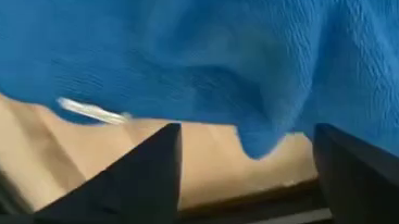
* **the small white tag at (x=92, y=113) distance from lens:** 179 mm.
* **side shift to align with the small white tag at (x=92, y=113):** 76 mm to the left.
